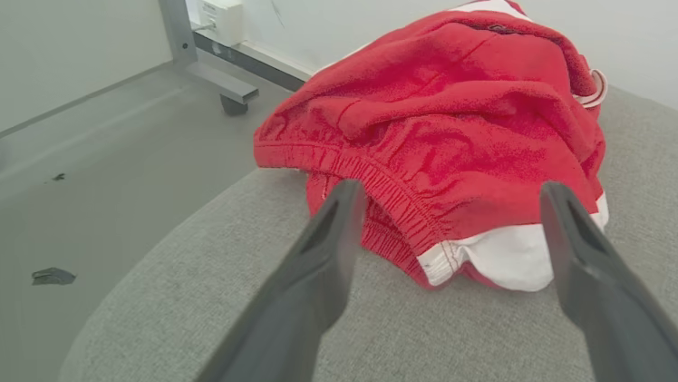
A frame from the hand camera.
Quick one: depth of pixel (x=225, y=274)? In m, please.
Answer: 0.257
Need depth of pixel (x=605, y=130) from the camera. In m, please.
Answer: 0.335
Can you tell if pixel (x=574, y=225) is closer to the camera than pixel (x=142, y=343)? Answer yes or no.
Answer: yes
